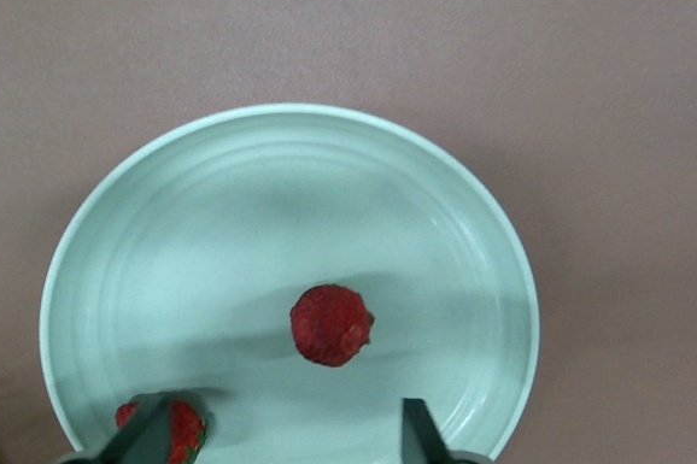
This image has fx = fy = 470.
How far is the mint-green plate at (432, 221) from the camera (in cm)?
18.3
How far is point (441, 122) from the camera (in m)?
0.192
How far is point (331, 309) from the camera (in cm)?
18.3
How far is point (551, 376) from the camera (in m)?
0.219
